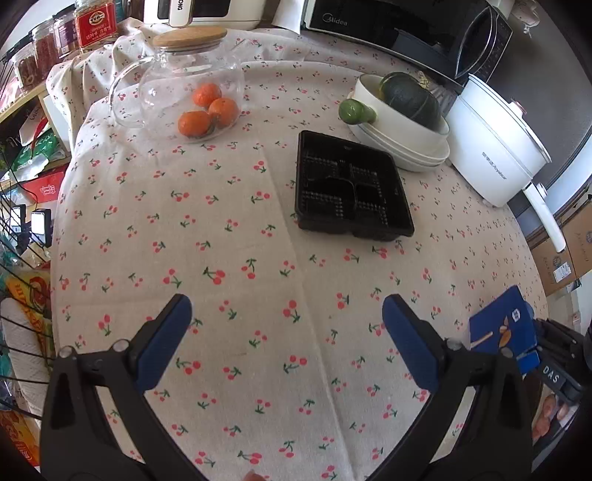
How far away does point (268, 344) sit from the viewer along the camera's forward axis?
0.496ft

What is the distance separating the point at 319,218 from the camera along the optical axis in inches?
7.26

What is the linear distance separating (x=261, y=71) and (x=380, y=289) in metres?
0.348

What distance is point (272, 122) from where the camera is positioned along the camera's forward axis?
27.4 centimetres

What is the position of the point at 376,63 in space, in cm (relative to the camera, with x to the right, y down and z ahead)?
(16.5, -30.8, 30.6)

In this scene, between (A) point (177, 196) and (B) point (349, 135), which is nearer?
(A) point (177, 196)

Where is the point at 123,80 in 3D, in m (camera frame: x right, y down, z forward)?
(-0.271, -0.253, 0.238)

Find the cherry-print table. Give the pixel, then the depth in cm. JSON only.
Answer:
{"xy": [229, 259], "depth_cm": 17.8}

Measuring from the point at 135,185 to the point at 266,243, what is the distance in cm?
14.9

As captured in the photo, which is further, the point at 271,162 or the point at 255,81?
the point at 255,81

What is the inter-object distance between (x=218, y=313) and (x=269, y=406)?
80 millimetres

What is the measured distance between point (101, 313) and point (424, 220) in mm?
343

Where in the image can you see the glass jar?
[185, 89]

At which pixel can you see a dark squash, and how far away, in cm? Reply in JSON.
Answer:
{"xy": [411, 98], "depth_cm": 22.1}

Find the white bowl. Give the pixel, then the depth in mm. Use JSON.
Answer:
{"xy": [400, 118], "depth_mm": 213}

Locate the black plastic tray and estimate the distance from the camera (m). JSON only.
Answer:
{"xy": [352, 189], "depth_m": 0.199}

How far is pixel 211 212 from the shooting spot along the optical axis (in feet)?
0.642

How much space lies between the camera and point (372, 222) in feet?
0.631

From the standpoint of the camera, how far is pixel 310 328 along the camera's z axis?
163mm

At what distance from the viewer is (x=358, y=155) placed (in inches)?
8.97

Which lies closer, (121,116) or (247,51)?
(121,116)

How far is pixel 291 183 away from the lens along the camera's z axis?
0.228 m
